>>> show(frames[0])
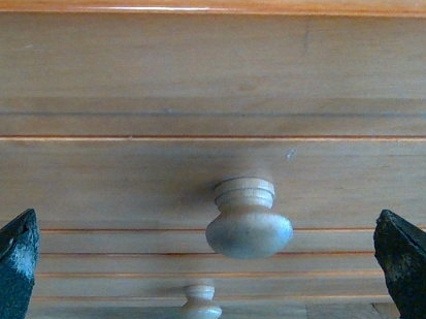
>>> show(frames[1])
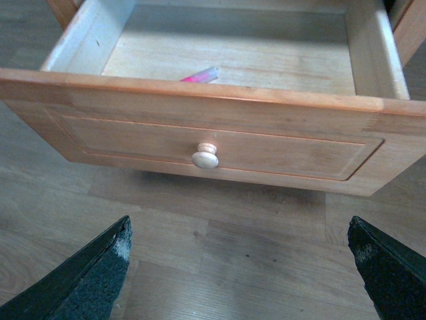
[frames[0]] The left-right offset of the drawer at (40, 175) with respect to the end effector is 4.3 cm left.
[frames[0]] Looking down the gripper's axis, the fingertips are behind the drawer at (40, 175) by 1.7 cm.
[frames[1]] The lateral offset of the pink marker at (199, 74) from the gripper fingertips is 2.7 cm left.
